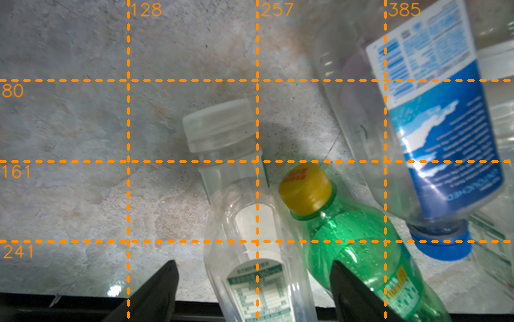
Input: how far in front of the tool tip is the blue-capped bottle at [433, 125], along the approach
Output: 1.8 cm
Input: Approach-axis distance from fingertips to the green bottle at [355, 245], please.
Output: 1.0 cm
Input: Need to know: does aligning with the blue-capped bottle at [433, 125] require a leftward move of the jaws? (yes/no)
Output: no
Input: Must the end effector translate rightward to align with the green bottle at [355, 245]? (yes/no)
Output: yes
